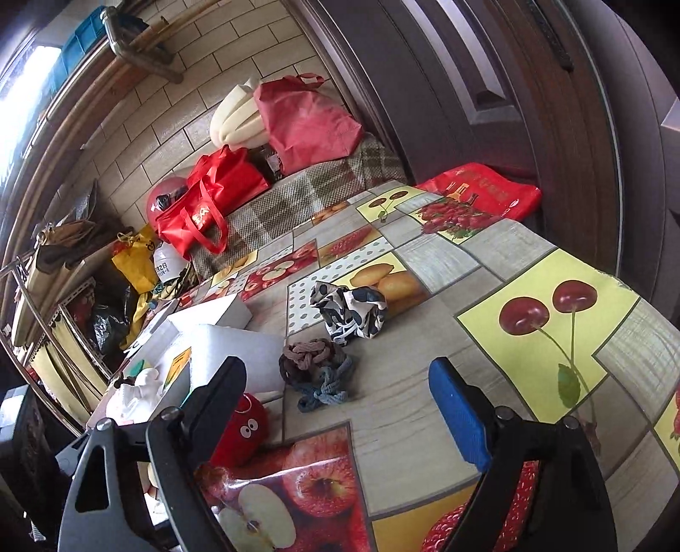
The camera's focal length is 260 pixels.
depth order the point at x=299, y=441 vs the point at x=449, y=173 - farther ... the point at x=449, y=173
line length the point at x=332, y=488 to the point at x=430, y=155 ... 80.4 cm
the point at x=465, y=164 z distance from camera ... 67.0 cm
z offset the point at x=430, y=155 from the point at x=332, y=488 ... 55.2 cm
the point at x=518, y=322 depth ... 15.2 cm
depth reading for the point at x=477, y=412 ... 7.1 cm
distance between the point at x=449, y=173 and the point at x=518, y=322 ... 65.7 cm
